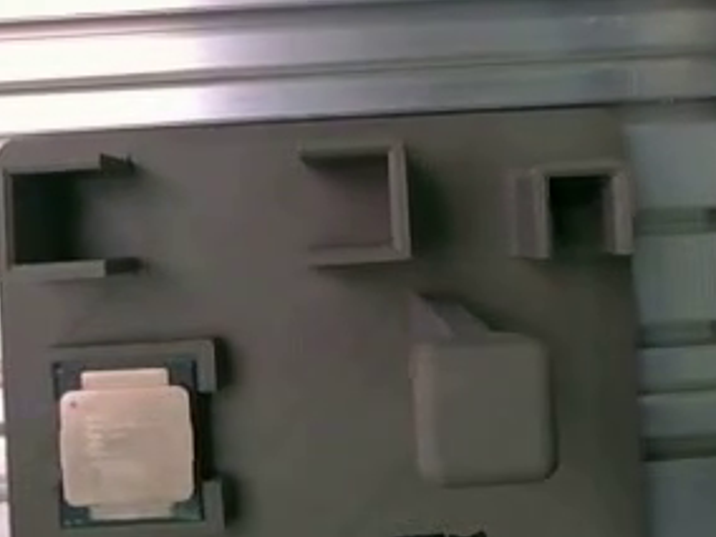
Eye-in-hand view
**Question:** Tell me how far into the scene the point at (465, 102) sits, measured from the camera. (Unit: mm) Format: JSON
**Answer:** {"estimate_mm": 349}

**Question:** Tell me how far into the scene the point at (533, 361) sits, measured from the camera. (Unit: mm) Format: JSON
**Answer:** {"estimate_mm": 209}

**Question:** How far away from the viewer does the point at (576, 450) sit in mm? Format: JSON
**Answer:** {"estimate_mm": 350}

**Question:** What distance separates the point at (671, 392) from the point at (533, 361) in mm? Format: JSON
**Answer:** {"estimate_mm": 166}

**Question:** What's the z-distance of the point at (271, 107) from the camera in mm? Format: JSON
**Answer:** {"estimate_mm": 350}

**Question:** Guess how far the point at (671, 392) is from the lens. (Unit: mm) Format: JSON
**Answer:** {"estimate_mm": 355}

